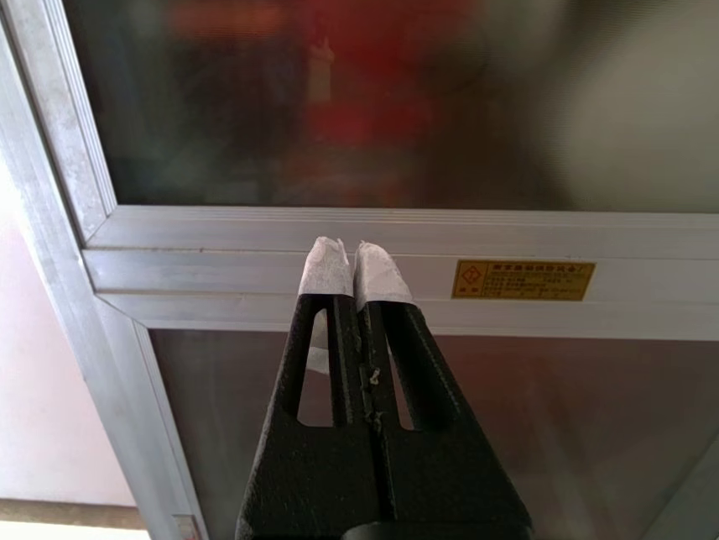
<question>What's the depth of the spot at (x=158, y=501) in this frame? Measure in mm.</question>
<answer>572</answer>
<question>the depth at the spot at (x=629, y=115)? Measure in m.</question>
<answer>0.328</answer>
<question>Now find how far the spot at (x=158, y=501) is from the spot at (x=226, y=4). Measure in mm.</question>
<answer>512</answer>
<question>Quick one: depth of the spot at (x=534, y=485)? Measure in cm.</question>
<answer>53.9</answer>
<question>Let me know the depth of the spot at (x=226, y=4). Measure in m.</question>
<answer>0.282</answer>
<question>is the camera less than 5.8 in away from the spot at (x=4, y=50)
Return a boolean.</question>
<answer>false</answer>
